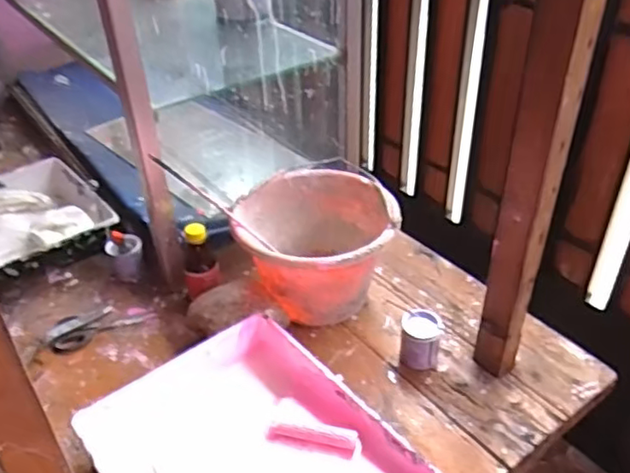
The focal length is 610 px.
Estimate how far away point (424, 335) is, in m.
0.846
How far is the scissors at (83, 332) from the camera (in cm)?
96.0
